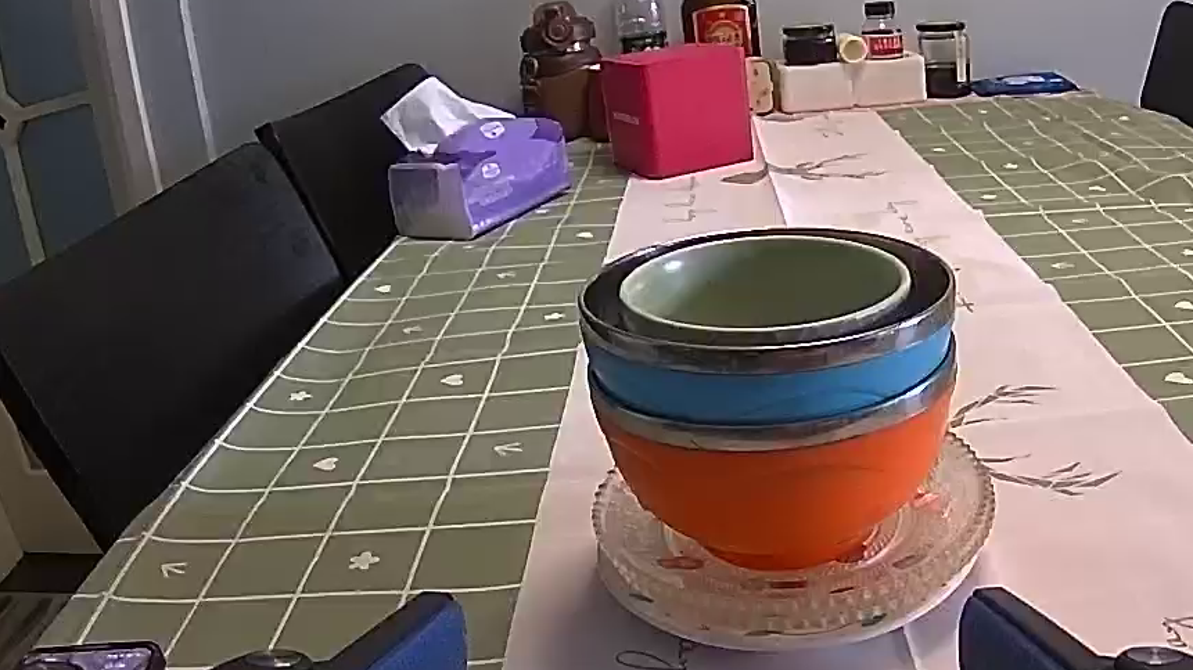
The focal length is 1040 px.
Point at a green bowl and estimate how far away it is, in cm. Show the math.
Position in the image: (748, 284)
Edge pixels: (621, 287), (908, 287)
Size in pixels = 908 - 621 = 287 px
Physical size ≈ 9.8 cm
Distance from the camera = focal length · physical size / size in pixels = 1040 · 9.8 / 287 = 35.5 cm
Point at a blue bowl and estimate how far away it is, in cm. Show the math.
Position in the image: (664, 391)
Edge pixels: (593, 377), (932, 374)
Size in pixels = √((932 - 593)² + (377 - 374)²) = 339 px
Physical size ≈ 10.9 cm
Distance from the camera = focal length · physical size / size in pixels = 1040 · 10.9 / 339 = 33.4 cm
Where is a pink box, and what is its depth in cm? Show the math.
Position in the image: (679, 110)
Edge pixels: (608, 121), (748, 98)
Size in pixels = √((748 - 608)² + (121 - 98)²) = 142 px
Physical size ≈ 14.9 cm
Distance from the camera = focal length · physical size / size in pixels = 1040 · 14.9 / 142 = 109.1 cm
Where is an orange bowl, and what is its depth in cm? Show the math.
Position in the image: (802, 503)
Edge pixels: (629, 484), (936, 459)
Size in pixels = √((936 - 629)² + (484 - 459)²) = 308 px
Physical size ≈ 10.3 cm
Distance from the camera = focal length · physical size / size in pixels = 1040 · 10.3 / 308 = 34.8 cm
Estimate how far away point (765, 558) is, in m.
0.350
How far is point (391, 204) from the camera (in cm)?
97.7
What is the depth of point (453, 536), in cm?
44.5
